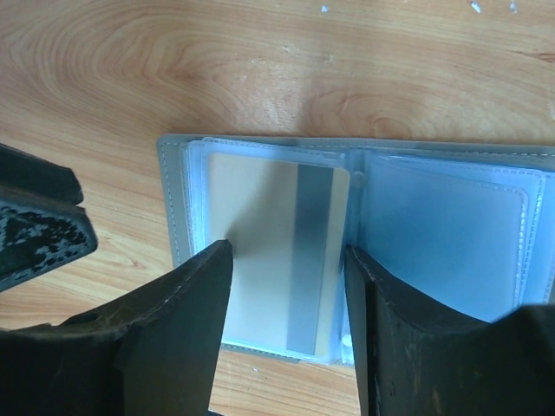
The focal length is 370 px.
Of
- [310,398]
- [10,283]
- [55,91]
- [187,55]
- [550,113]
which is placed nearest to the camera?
[10,283]

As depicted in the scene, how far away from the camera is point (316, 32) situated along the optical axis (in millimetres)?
128

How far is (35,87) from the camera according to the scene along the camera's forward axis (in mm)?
165

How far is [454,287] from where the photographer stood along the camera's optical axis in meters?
0.132

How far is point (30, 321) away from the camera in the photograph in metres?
0.217

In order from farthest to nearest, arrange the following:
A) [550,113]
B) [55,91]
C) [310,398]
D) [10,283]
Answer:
[310,398] > [55,91] > [550,113] > [10,283]

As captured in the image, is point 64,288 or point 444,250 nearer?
point 444,250

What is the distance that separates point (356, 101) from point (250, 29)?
46 millimetres

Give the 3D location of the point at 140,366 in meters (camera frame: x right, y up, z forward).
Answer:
(-0.023, -0.027, 0.065)

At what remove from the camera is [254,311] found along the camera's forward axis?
0.164 metres

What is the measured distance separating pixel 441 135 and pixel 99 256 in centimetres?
16.5

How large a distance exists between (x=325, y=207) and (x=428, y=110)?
0.164 feet

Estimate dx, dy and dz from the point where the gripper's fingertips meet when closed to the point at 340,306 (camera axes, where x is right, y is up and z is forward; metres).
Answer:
(0.022, -0.023, 0.002)

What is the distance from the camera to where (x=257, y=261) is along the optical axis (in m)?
0.153

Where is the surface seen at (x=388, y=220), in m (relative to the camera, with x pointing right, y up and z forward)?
(0.041, -0.005, 0.133)

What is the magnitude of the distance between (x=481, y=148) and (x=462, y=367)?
0.104m

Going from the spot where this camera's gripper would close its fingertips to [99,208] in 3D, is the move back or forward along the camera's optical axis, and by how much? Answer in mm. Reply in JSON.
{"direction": "forward", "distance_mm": 28}

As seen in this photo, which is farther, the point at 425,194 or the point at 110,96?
the point at 110,96

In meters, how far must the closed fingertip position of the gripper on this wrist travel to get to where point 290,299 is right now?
0.022

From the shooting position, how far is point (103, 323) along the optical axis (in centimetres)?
7.6

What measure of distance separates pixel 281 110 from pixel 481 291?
0.099 m

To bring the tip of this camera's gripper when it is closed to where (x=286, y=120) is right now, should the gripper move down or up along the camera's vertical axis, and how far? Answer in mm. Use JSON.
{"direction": "up", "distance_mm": 50}

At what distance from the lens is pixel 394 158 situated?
12.6 centimetres

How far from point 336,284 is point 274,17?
0.333 feet

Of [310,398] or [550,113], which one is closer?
[550,113]

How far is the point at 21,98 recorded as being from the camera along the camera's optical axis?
169 mm

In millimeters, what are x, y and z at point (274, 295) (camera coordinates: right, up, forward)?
(-1, -36, 157)
